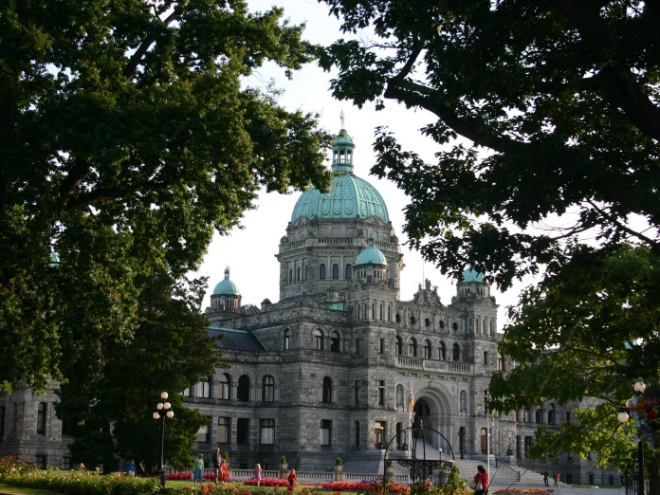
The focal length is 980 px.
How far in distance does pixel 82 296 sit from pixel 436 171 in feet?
42.2

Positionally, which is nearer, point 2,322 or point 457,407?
point 2,322

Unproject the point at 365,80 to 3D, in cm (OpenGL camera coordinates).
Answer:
(62, 292, -1704)

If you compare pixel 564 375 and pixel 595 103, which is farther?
pixel 564 375

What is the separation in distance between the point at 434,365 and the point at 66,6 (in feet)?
182

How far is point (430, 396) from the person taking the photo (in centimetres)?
7588

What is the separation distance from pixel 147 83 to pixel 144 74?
391 millimetres

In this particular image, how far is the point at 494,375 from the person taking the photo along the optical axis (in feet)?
95.9

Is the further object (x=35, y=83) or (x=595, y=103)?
(x=35, y=83)

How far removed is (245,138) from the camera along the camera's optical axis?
2524cm

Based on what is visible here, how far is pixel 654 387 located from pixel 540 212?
998 cm

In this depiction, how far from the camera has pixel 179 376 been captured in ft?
153

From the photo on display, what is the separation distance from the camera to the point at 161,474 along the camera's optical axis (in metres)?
36.3

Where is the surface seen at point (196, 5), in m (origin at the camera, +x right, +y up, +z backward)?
(-3.67, 6.68, -26.97)

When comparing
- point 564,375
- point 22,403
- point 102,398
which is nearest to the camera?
point 564,375

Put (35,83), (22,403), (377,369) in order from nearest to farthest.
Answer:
1. (35,83)
2. (22,403)
3. (377,369)

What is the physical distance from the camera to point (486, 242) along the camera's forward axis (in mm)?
16070

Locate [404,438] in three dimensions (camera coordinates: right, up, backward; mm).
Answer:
(5415, -13899, -70922)

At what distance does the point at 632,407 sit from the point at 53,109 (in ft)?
51.2

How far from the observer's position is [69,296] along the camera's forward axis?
1056 inches

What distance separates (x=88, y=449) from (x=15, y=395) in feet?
51.7

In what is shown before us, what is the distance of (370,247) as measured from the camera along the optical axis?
7402 cm

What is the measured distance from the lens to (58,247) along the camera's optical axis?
26873 millimetres
